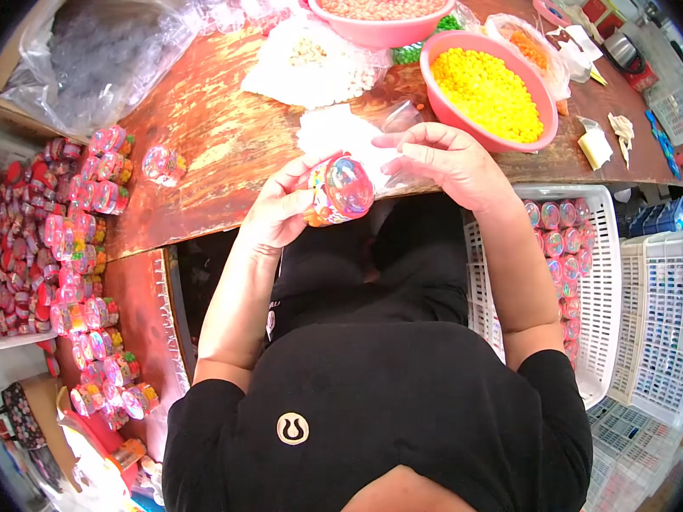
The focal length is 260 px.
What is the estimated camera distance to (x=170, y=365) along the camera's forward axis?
1.330ft

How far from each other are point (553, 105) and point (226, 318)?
630mm

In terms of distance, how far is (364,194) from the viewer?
0.271m

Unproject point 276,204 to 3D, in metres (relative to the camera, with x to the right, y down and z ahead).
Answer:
(-0.066, -0.052, 0.258)

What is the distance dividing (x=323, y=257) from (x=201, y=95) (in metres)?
0.460

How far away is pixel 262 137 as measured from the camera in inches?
16.25

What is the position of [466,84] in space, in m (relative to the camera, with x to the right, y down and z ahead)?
(0.224, -0.313, 0.361)

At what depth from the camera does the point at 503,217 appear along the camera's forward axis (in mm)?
237

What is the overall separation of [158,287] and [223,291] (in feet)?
0.701

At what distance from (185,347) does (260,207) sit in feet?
1.181

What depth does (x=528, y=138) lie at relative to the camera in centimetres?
30.9

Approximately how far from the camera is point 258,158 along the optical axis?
16.18 inches

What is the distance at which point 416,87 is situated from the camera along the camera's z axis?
1.317 feet

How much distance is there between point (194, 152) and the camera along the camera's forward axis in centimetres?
42.0

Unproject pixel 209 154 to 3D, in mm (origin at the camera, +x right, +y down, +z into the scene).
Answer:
(-246, -191, 420)

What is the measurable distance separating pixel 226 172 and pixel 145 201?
8.08 inches

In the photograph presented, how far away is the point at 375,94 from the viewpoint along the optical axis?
0.407 metres

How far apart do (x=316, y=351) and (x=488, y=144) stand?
361 mm
